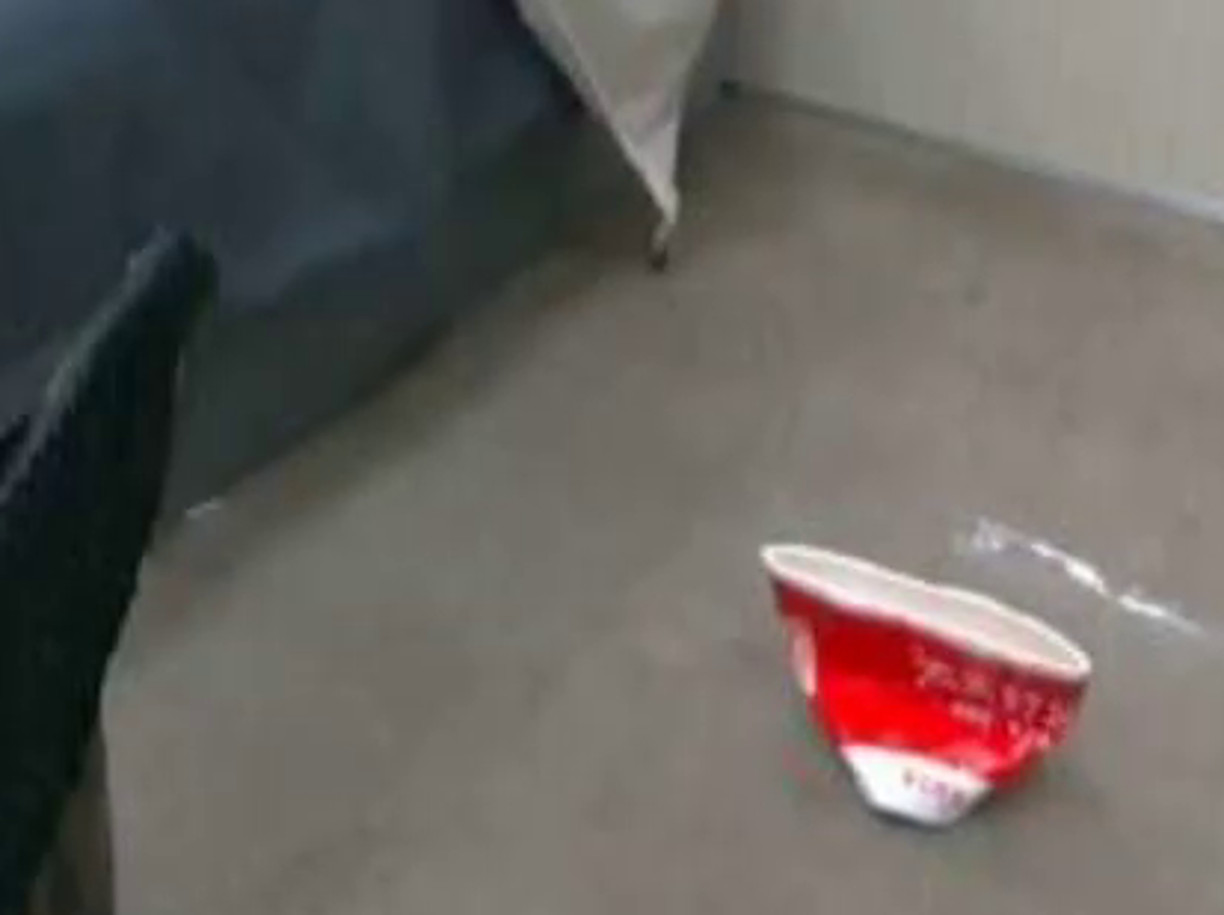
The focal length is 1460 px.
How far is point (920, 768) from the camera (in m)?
0.70
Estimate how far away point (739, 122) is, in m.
1.32
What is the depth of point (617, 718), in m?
0.76
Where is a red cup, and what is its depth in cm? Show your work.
Position in the image: (943, 688)
Edges: (791, 662), (1058, 742)
Apparent size = sqrt((1058 - 791)^2 + (742 - 662)^2) = 279 px
Physical size: about 13.1 cm
Distance from the camera = focal length * physical size / apparent size = 1460 * 13.1 / 279 = 68.6 cm
